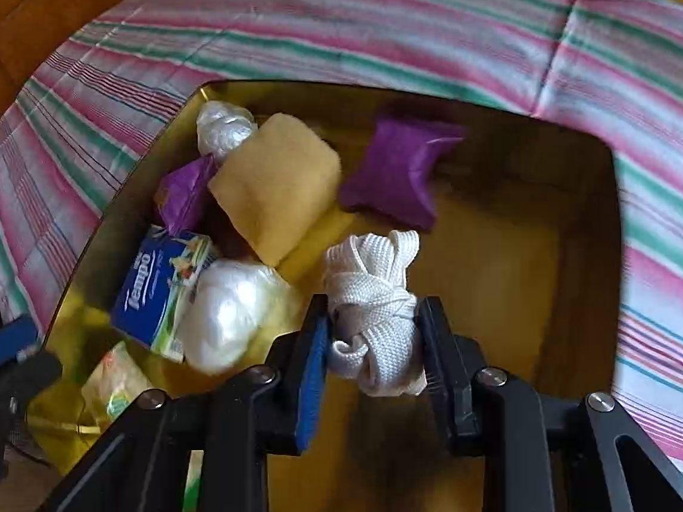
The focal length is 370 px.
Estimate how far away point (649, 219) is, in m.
0.20
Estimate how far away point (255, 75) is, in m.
0.31
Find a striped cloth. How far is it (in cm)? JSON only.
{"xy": [401, 30], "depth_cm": 31.2}
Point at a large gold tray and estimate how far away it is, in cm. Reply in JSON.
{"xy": [520, 256], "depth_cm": 19.5}
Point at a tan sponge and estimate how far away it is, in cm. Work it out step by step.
Position in the image: (273, 186)
Opposite edges: (235, 227), (322, 140)
Apparent span = sqrt((322 - 235)**2 + (227 - 140)**2) = 123 px
Real span ~ 6.6 cm
Distance = focal length * real span / apparent span = 370 * 6.6 / 123 = 19.9 cm
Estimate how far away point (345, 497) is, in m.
0.14
